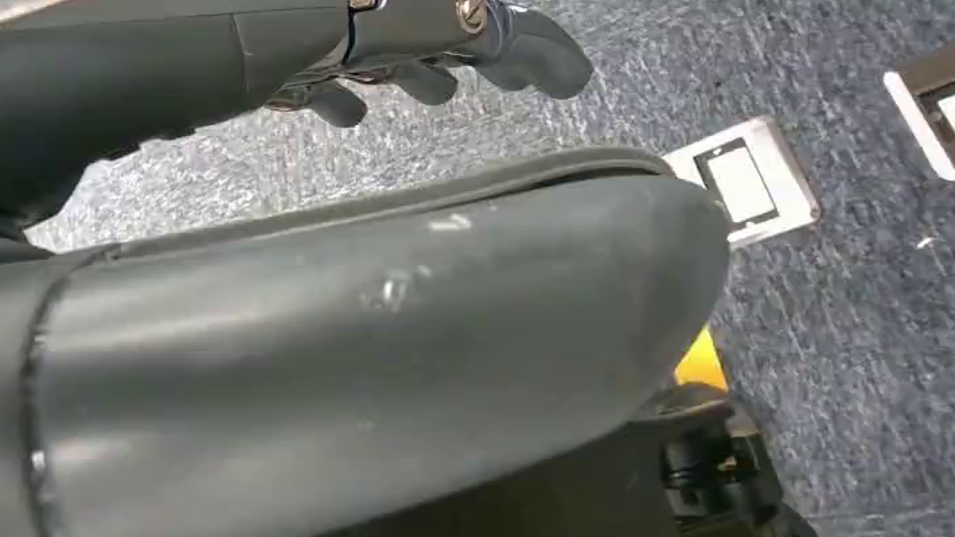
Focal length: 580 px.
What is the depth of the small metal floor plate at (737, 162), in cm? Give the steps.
Physical size ≈ 12.5 cm
Edges: (717, 133), (769, 237)
Size in the image = √((769 - 717)² + (237 - 133)²) = 116 px
Distance from the camera = focal length × physical size / size in the image = 580 × 12.5 / 116 = 62.5 cm
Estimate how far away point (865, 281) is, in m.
0.55
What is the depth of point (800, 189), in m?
0.59
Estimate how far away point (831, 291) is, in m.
0.56
